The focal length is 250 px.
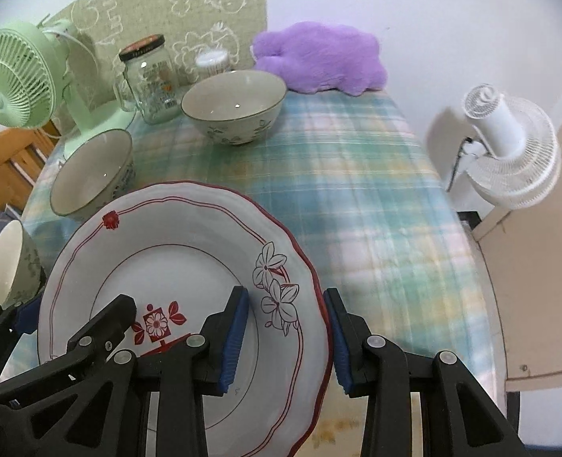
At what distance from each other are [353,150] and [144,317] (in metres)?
0.29

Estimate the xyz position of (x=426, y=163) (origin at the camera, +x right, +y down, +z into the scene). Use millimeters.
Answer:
(199, -90, 287)

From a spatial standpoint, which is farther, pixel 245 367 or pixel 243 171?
pixel 243 171

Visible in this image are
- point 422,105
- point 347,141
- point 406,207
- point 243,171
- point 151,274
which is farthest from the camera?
point 422,105

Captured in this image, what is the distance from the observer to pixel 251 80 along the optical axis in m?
0.28

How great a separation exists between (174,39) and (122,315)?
0.46m

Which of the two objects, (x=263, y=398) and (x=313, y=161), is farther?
(x=313, y=161)

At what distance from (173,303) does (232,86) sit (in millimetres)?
281

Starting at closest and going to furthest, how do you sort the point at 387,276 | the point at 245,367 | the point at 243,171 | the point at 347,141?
the point at 245,367 < the point at 387,276 < the point at 243,171 < the point at 347,141

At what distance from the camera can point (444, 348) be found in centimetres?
17.6

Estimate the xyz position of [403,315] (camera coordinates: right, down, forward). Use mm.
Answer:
(112, 80, 196)

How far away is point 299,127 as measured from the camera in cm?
31.8

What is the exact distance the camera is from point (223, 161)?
0.29 metres

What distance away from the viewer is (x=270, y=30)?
1.093ft

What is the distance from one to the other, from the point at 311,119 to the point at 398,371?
33.4 centimetres

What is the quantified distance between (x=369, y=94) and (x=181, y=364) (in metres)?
0.45

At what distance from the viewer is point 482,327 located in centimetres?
18.0

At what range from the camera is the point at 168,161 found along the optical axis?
0.30 meters

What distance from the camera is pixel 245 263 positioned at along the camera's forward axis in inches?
5.14

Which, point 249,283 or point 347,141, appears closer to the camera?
point 249,283

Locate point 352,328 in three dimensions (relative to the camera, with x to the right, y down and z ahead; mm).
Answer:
(27, 38, 86)

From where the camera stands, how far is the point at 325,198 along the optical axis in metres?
0.26

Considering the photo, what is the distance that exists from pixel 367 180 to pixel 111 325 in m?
0.28
